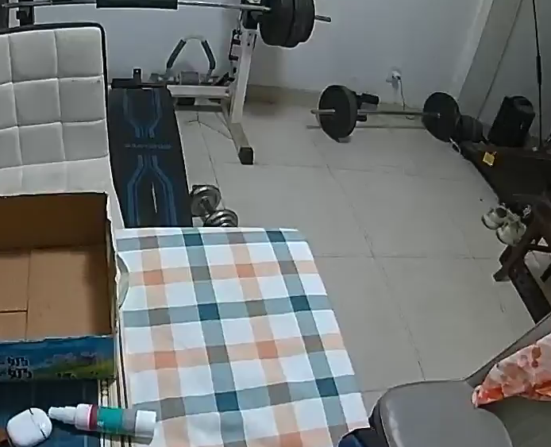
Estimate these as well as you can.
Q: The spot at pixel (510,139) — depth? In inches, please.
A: Approximately 117.4 inches
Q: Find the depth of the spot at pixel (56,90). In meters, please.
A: Approximately 1.185 meters
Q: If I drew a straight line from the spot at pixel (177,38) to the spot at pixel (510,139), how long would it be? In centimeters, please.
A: Approximately 218.9 centimeters
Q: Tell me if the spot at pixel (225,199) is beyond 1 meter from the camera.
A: Yes
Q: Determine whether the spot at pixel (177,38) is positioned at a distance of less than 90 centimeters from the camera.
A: No
